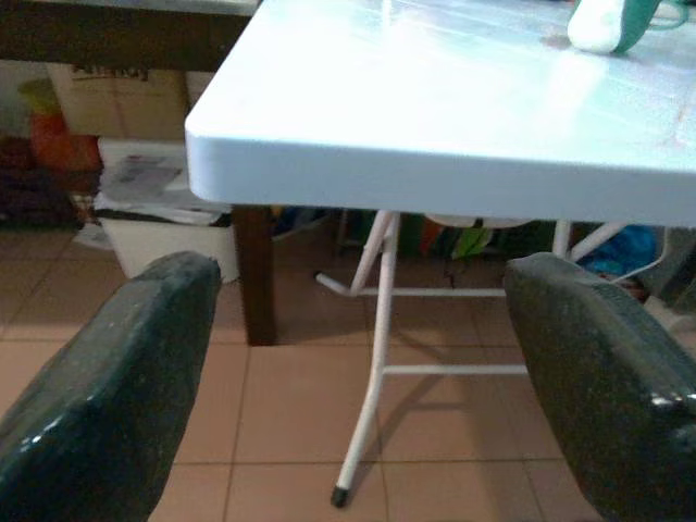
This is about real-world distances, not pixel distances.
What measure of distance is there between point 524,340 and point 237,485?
2.793 feet

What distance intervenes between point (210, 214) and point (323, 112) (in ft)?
2.626

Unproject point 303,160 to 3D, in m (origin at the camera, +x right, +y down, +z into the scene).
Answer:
(-0.023, -0.047, 0.216)

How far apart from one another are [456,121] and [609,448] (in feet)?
0.709

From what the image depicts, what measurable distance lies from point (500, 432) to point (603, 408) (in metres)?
0.949

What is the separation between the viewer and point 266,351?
101.4 centimetres

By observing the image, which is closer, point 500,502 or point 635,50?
point 635,50

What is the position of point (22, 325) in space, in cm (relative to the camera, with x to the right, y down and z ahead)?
(-76.0, 15.9, 102.2)

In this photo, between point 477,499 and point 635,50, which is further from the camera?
point 477,499

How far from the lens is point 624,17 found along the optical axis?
421 mm

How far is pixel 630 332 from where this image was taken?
0.065 m

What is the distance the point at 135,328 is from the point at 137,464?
20 mm

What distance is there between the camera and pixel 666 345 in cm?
6.3

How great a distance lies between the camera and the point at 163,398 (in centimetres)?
7.0

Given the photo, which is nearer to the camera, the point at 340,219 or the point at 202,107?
the point at 202,107

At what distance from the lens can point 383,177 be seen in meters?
0.221

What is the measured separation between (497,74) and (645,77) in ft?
0.431

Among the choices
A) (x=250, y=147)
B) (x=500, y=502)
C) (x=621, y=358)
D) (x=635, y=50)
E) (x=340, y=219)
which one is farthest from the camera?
(x=340, y=219)

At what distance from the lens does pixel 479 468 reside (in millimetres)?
859

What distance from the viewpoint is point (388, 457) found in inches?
33.87

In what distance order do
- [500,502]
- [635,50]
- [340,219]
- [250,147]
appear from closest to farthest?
[250,147] < [635,50] < [500,502] < [340,219]

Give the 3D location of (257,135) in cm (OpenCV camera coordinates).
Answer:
(-4.5, -5.9, 21.5)

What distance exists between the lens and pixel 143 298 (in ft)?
0.234
